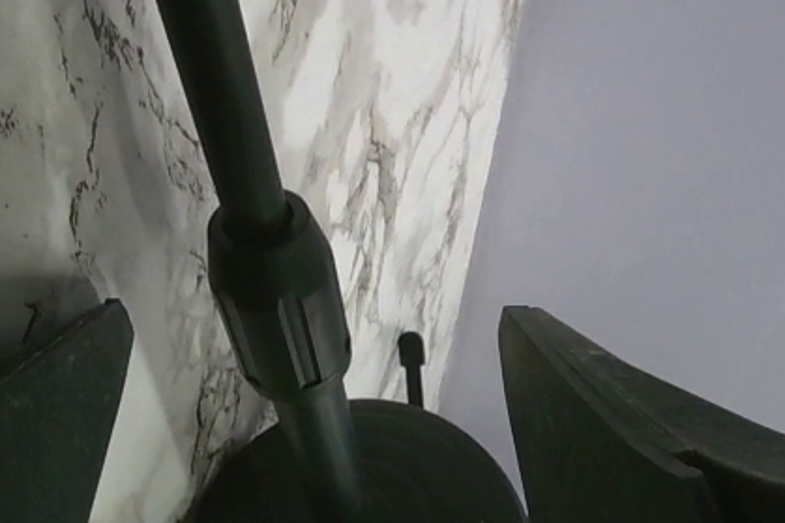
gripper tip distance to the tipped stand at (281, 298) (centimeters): 2
